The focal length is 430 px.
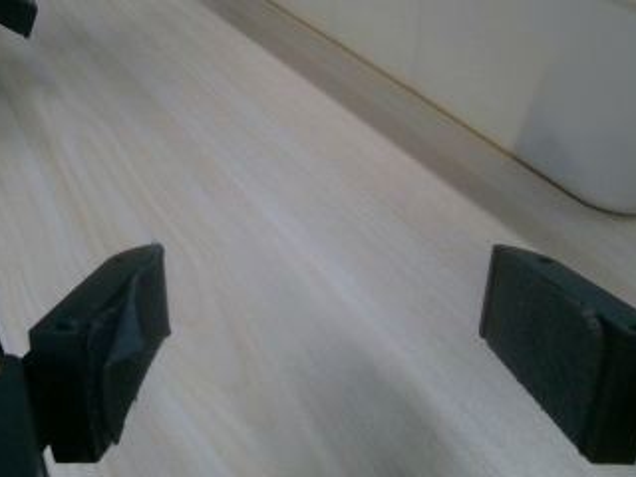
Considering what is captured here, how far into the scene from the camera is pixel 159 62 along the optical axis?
24.1 cm

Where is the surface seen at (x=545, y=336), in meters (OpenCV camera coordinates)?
(0.041, 0.018, 0.082)

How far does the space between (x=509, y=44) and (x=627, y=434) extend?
0.427ft

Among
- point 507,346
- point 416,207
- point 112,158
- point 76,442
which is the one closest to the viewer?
point 76,442

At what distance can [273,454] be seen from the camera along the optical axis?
13.2cm

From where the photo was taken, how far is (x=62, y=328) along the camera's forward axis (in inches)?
2.48

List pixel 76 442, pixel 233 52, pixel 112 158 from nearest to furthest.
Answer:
pixel 76 442 < pixel 112 158 < pixel 233 52

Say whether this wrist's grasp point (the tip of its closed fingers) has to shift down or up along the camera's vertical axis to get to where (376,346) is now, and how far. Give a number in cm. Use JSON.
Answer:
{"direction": "down", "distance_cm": 3.0}

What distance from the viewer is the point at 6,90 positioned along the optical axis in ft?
0.768

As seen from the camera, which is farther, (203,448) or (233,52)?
(233,52)

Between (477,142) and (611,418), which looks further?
(477,142)

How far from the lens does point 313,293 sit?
0.161 m

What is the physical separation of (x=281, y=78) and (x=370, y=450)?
0.181 metres

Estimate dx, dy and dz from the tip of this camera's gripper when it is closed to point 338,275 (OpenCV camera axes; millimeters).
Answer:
(7, 7, 52)

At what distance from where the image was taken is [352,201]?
0.600ft

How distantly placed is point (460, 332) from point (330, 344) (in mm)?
44

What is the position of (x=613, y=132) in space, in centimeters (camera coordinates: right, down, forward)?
(9.5, -3.4, 14.6)

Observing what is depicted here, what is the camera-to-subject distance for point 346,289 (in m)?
0.161

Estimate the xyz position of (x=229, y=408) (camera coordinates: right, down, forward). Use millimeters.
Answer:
(-29, 56, 139)

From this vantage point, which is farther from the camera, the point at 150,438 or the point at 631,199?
the point at 631,199

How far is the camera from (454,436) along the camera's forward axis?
13.4cm

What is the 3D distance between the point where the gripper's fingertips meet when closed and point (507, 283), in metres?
0.044

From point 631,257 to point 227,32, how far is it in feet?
0.755

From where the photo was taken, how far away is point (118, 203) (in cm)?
18.7

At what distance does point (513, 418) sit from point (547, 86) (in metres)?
0.110

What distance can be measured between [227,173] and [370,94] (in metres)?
0.083

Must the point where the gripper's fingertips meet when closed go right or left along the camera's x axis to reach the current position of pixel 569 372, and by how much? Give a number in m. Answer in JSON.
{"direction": "right", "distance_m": 0.042}
